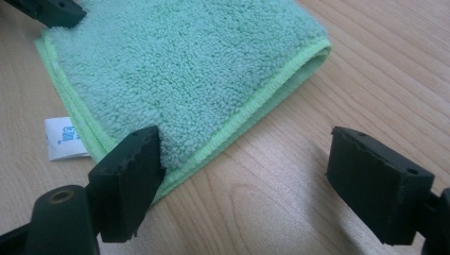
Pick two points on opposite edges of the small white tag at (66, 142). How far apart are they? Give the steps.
True span: about 1.9 cm
Opposite edges: (63, 116), (69, 157)
Span in the image = sqrt((69 - 63)^2 + (157 - 116)^2) = 41 px
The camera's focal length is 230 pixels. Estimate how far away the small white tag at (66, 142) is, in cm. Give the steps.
Distance = focal length * true span / span in the image = 230 * 1.9 / 41 = 10.7 cm
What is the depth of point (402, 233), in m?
0.061
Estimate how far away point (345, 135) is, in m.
0.080
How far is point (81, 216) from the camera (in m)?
0.052
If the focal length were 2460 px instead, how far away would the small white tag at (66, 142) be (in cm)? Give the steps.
Distance = focal length * true span / span in the image = 2460 * 1.9 / 41 = 114.0 cm
